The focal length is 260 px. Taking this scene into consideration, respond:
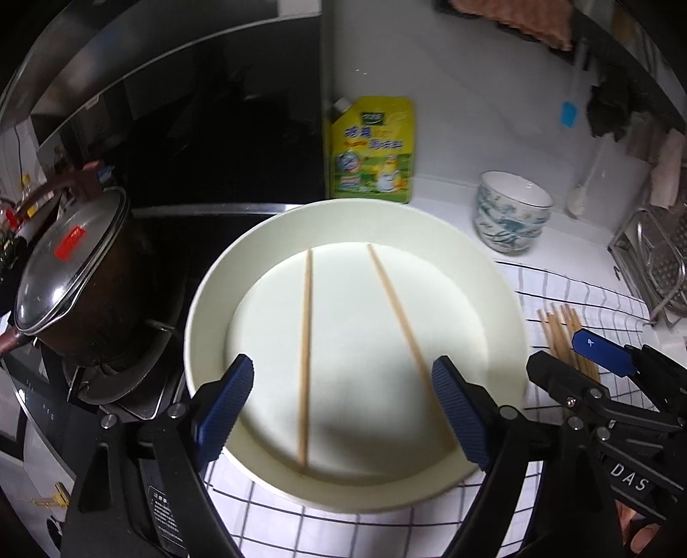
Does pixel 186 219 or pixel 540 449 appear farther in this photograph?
pixel 186 219

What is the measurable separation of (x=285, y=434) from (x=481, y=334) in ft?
0.69

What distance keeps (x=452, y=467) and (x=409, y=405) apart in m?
0.07

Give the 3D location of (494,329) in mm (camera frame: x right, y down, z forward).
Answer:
(149, 41, 227)

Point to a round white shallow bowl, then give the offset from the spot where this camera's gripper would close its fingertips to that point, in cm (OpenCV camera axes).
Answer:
[494,301], offset (15.1, -2.2, 10.1)

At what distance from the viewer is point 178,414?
0.07m

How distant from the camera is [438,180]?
1.310 ft

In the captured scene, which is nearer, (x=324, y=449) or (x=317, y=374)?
(x=324, y=449)

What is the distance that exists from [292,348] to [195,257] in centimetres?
22.3

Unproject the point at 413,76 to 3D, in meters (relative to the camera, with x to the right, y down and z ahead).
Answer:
(0.100, -0.302, 0.275)

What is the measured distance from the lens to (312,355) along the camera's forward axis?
0.23 metres

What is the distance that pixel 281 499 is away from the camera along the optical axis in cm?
16.6

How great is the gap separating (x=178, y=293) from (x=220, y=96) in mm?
263

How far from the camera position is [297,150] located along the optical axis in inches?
12.60

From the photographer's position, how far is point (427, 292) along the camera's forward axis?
275mm

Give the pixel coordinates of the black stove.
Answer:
(129, 404)

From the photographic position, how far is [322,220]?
29.0cm

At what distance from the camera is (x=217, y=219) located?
1.303 ft
